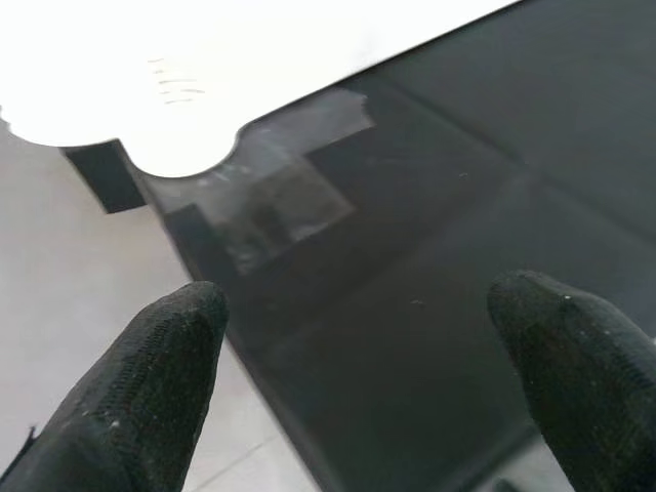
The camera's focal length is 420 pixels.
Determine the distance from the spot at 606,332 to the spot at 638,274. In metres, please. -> 0.193 m
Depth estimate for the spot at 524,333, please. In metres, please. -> 0.084 m
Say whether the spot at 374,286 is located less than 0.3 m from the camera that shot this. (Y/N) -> Y
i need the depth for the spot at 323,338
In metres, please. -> 0.205 m
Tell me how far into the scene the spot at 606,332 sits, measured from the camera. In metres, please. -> 0.066 m
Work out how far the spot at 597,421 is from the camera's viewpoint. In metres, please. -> 0.064 m
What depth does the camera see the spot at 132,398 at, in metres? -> 0.063 m
